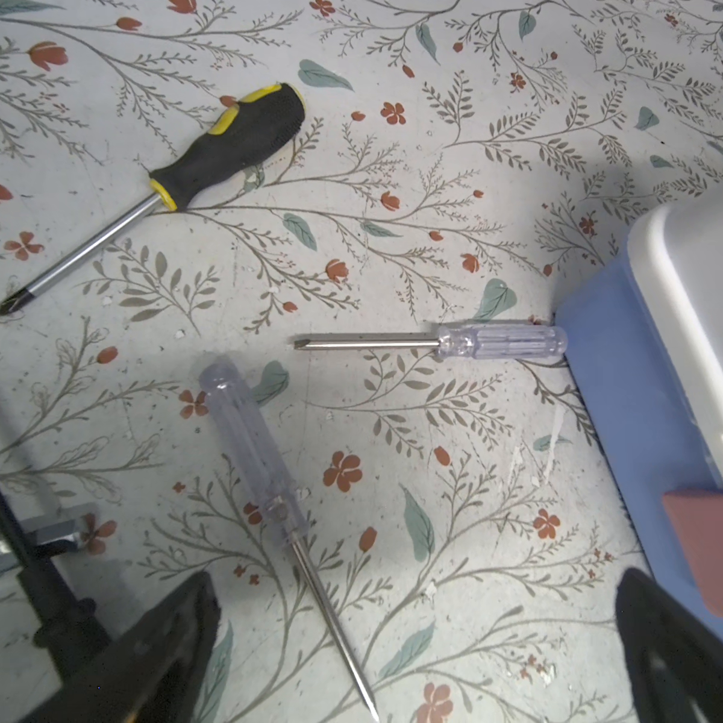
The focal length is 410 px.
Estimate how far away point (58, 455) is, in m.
0.154
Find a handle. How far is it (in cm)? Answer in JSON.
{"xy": [481, 340], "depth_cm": 21.1}
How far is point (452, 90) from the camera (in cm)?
27.1
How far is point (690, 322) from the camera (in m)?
0.155
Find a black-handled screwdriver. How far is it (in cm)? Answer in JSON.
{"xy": [259, 124], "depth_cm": 19.5}
